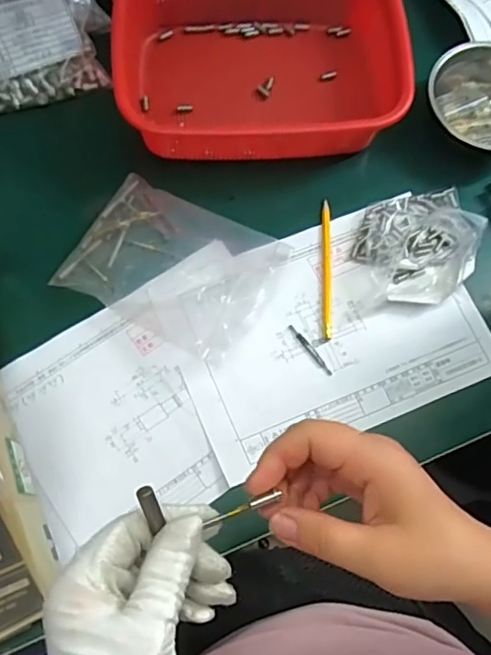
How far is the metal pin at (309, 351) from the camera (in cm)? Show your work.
Edge pixels: (290, 324), (331, 375)
Real span across the line of sight ≈ 6.4 cm
Apparent span = √((331 - 290)² + (375 - 324)²) = 65 px
Focal length ≈ 570 px
Depth = focal length · real span / apparent span = 570 · 6.4 / 65 = 56.1 cm
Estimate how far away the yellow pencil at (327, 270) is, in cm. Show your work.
Edge pixels: (326, 199), (327, 341)
Real span across the line of sight ≈ 14.4 cm
Apparent span = √((327 - 326)² + (341 - 199)²) = 142 px
Depth = focal length · real span / apparent span = 570 · 14.4 / 142 = 57.8 cm
